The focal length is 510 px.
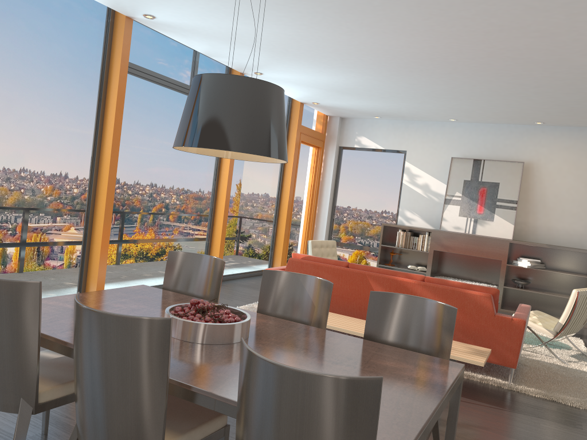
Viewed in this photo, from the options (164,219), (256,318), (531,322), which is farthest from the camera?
(164,219)

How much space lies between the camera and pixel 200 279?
138 inches

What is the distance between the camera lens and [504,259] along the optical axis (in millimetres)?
8224

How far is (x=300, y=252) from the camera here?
10.1 meters

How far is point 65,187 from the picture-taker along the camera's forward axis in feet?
17.3

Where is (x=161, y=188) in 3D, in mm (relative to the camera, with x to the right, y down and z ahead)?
(-1696, -344, 6524)

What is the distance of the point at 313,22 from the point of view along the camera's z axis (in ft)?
16.2

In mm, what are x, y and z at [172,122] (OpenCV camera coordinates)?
(-1557, -1197, 6560)

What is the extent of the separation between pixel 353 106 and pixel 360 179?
1.72 m

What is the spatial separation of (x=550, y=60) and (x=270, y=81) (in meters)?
3.95

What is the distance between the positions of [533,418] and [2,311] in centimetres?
364

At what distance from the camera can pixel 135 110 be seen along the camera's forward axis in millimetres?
5976

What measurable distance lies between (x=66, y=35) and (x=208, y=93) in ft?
11.7

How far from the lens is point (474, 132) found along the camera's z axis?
30.0 ft

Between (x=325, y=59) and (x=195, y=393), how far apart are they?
509cm

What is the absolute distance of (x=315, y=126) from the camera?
10.0m

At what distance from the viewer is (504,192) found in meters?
8.66

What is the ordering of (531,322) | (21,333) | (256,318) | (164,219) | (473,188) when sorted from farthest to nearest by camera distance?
(473,188)
(164,219)
(531,322)
(256,318)
(21,333)

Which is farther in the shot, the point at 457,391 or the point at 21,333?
the point at 457,391

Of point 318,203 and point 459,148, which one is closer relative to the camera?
point 459,148

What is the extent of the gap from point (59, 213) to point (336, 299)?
9.76ft

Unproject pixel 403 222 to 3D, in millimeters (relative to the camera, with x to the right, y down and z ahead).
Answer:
(2091, 134, 9682)

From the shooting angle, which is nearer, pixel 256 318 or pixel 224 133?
pixel 224 133
